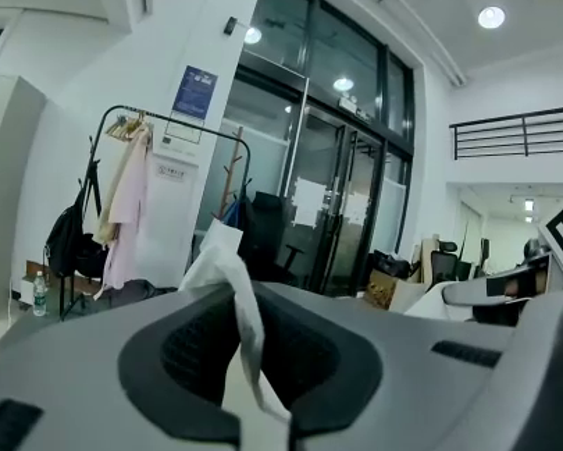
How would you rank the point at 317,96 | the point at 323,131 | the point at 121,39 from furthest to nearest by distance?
the point at 323,131
the point at 317,96
the point at 121,39

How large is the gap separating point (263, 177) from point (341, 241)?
1533 mm

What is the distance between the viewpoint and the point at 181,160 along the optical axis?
154.9 cm

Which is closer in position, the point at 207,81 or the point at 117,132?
the point at 117,132

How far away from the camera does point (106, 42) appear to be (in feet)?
3.153

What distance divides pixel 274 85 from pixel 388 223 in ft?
9.849

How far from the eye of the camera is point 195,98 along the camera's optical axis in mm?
1475

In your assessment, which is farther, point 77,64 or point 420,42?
point 420,42

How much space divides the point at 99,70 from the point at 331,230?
3182 mm

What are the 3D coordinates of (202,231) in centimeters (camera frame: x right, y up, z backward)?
(-82.7, -8.5, -214.1)

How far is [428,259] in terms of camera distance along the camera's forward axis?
12.668ft

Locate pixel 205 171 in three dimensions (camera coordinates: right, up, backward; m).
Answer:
(-0.651, 0.449, -1.680)

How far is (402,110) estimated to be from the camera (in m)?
3.601

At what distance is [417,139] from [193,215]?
4.218 m

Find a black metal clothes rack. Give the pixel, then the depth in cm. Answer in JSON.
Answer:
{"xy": [168, 119], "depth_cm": 113.2}

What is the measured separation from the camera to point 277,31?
2.143m

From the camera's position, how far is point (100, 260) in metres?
1.030

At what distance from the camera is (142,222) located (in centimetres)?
153.0
